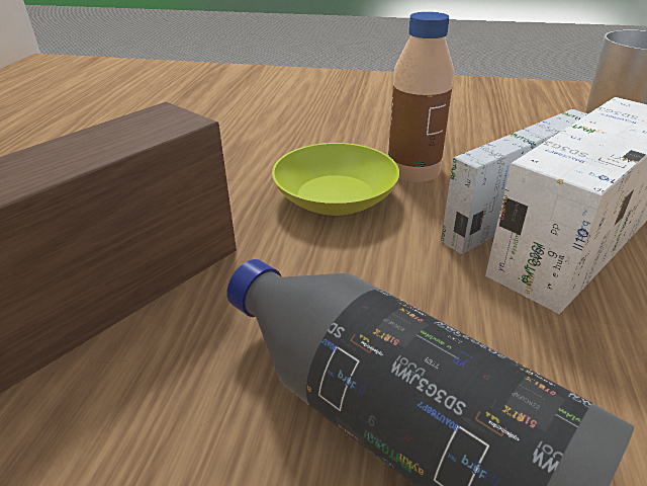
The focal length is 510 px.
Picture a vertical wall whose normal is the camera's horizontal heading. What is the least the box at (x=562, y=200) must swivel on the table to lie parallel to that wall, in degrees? 44 degrees
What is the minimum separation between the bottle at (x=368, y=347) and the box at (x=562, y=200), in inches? 3.8 inches
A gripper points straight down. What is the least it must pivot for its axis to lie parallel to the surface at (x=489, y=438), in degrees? 53 degrees
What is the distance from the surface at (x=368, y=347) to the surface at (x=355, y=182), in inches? 9.8 inches
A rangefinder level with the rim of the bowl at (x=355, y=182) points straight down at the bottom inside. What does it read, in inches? 0.9 inches
